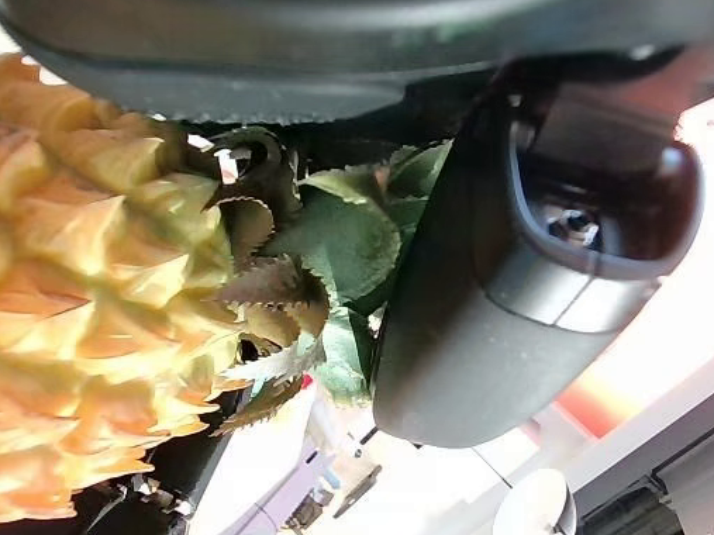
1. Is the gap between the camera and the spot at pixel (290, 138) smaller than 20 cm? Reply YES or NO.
YES
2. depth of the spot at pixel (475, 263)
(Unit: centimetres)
5.7 cm
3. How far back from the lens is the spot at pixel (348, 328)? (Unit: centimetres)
8.9 cm
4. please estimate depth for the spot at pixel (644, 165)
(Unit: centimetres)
5.3 cm
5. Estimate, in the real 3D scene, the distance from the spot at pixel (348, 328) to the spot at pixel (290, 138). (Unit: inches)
1.6 in
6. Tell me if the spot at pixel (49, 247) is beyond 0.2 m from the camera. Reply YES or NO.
NO
